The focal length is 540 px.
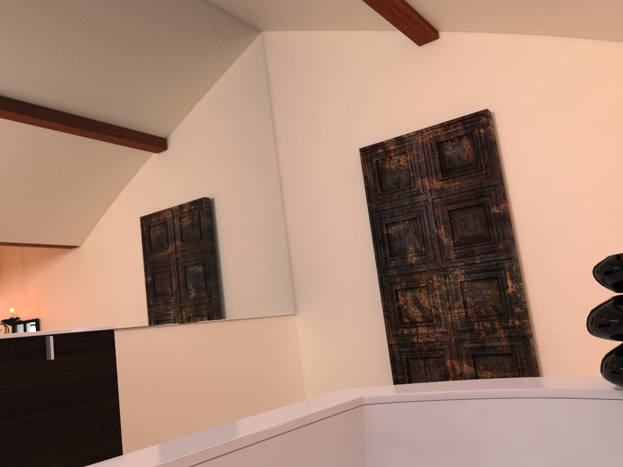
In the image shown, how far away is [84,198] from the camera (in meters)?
2.03

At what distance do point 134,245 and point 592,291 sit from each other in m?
1.81

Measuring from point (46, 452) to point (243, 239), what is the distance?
57.3 inches

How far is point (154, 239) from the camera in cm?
225

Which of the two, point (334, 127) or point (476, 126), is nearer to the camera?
point (476, 126)

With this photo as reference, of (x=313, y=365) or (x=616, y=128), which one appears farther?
(x=313, y=365)

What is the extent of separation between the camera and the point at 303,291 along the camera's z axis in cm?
291

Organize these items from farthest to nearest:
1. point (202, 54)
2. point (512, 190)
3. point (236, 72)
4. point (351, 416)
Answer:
point (236, 72)
point (202, 54)
point (512, 190)
point (351, 416)

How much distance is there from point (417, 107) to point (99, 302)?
65.7 inches

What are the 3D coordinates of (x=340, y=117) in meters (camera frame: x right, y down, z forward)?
(0.15, -0.72, 2.84)

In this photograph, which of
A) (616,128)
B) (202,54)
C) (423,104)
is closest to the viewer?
(616,128)

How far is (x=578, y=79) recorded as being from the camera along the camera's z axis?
217 cm

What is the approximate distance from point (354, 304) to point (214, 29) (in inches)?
64.2

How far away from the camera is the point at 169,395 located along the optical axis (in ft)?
7.20

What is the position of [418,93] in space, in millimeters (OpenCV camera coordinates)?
(511, -772, 2581)

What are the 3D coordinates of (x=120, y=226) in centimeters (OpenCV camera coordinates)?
(-76, -11, 213)

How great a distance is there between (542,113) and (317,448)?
1.88 m

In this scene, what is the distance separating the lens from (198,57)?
8.91ft

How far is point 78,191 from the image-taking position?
6.60ft

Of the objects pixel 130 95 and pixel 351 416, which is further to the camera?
pixel 130 95

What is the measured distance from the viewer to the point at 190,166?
250 centimetres

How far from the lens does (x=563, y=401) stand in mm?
868

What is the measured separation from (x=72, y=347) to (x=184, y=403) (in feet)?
2.74
